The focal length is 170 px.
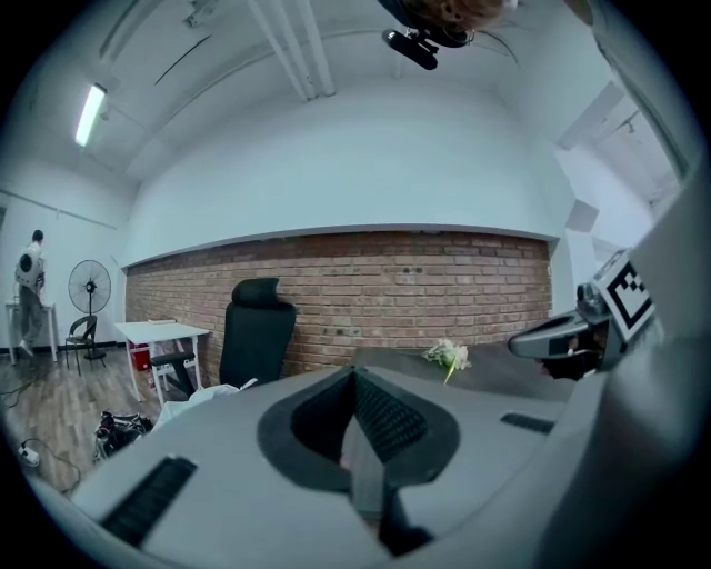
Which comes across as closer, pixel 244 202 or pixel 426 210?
pixel 426 210

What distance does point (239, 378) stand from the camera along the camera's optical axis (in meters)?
0.731

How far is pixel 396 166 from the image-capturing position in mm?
836

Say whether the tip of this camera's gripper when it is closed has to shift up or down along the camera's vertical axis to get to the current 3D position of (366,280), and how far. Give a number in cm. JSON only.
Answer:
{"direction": "up", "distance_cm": 7.6}

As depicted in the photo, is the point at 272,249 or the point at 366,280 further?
the point at 272,249

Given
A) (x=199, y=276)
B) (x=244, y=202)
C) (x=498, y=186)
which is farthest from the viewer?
(x=199, y=276)

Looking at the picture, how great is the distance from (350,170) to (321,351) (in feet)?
3.546

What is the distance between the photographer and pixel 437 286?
896mm

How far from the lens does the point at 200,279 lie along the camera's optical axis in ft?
3.672

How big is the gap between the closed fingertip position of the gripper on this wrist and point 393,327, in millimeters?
840

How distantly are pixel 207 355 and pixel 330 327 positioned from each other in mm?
1122

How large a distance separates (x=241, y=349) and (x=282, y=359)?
0.891ft

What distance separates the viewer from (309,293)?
3.215 feet

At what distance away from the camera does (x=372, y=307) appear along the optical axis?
36.54 inches

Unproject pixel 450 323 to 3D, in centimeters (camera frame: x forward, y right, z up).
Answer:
(86.5, 53.7, -22.4)

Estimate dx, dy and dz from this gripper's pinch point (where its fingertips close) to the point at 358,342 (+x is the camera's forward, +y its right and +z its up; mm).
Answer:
(808, 6, -277)

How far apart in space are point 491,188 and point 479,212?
218mm

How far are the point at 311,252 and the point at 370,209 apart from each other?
0.435m

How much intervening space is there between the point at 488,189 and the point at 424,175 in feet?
1.301

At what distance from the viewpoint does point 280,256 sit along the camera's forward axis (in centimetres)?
102.9

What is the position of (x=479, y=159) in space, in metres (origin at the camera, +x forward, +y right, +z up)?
(0.769, 0.782, 0.794)

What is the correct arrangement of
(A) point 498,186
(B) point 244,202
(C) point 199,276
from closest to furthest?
(A) point 498,186 → (B) point 244,202 → (C) point 199,276

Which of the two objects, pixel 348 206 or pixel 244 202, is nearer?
pixel 348 206

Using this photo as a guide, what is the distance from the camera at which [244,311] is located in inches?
33.82

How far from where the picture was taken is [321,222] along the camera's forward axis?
2.843 feet

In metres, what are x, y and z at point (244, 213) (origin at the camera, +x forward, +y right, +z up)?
(0.950, -0.738, 0.472)

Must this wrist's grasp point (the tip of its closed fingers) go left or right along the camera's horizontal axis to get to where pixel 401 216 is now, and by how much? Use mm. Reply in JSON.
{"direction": "right", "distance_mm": 228}
